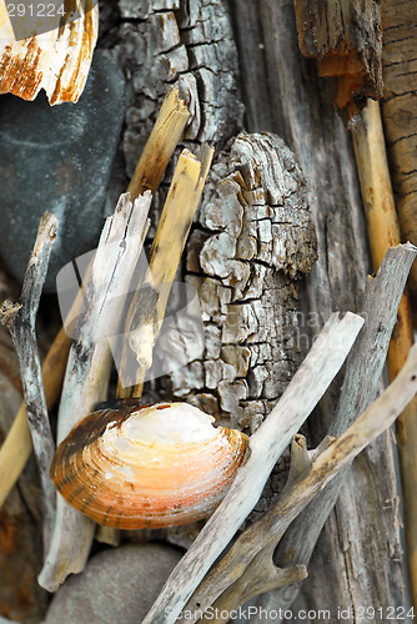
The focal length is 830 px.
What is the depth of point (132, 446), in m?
0.260
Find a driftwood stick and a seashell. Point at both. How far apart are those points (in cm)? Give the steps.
Driftwood stick: at (95, 367), depth ≈ 28.0 cm
Seashell: at (146, 466), depth ≈ 25.9 cm
Difference across the image ≈ 3.5 cm
Depth difference = 28.0 − 25.9 = 2.1 cm
Distance = √(difference across the image² + depth difference²) = √(3.5² + 2.1²) = 4.1 cm
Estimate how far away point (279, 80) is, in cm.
29.7
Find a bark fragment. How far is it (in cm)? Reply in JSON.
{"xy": [249, 281], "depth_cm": 28.3}
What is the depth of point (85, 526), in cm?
28.7
